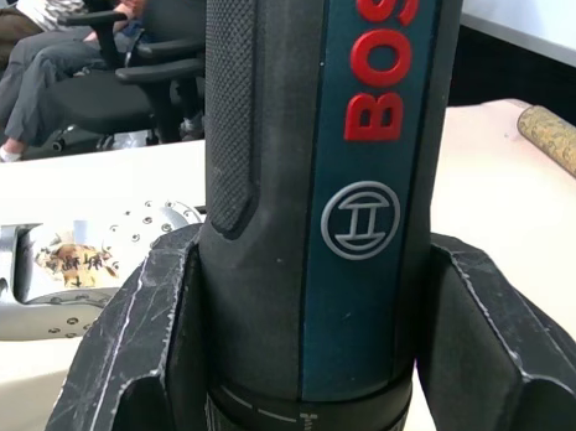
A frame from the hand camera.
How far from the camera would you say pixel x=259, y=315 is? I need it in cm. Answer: Approximately 7.3 cm
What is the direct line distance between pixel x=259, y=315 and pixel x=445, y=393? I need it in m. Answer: Approximately 0.032 m
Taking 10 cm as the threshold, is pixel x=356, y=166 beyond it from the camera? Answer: No
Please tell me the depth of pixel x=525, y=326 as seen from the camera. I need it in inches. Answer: Approximately 2.6 in
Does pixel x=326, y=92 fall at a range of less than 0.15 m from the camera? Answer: Yes
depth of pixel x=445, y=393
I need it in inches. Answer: Approximately 3.1 in
